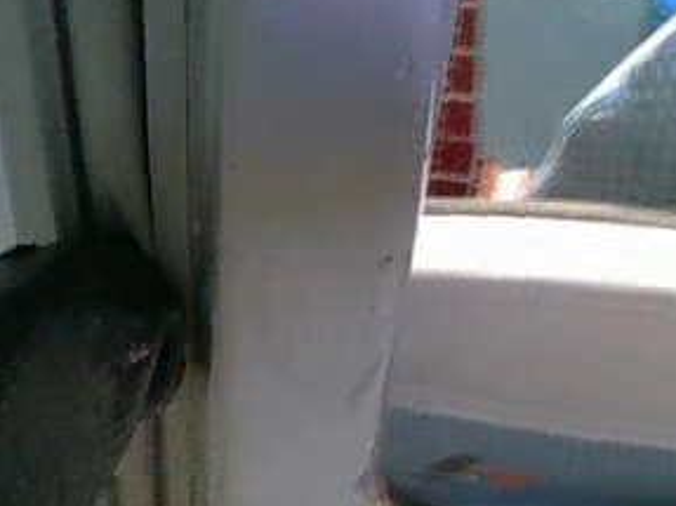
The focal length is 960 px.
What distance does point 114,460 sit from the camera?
0.09 m

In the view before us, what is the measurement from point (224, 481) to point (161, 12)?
5.6 cm

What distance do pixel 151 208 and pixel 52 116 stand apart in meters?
0.01

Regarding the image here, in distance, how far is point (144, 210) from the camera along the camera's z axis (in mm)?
90

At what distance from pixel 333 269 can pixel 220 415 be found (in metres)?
0.02

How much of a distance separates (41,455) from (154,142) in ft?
0.09

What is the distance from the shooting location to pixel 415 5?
0.08m

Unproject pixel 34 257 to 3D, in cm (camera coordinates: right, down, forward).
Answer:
(-2.6, 0.0, 8.2)

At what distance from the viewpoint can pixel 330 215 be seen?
91 millimetres

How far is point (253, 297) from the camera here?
9.4 cm

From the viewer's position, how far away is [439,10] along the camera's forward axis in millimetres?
83

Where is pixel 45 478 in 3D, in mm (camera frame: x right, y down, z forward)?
(-22, 17, 74)

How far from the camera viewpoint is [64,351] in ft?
0.25

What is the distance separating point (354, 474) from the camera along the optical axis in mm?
123

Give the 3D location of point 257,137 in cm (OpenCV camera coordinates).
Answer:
(-0.7, -1.0, 8.3)

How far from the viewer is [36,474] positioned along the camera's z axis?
0.07m
